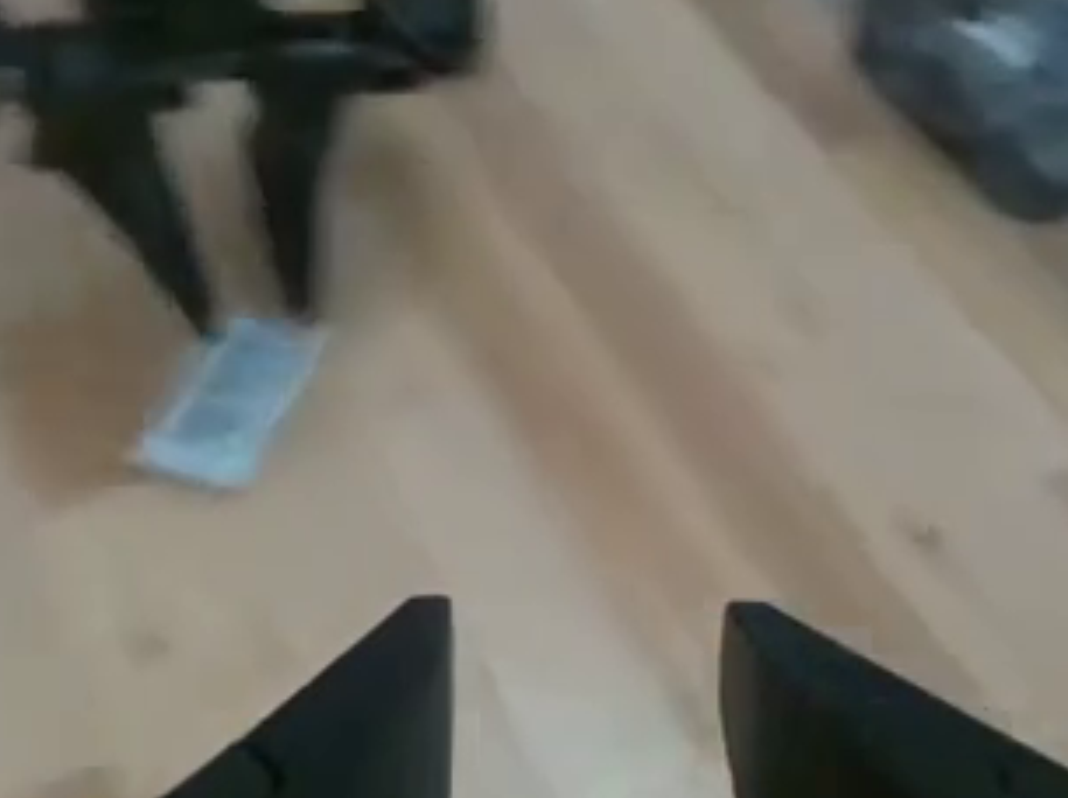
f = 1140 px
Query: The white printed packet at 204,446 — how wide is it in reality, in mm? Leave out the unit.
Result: 36
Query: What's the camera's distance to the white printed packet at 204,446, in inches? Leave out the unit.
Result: 13.5
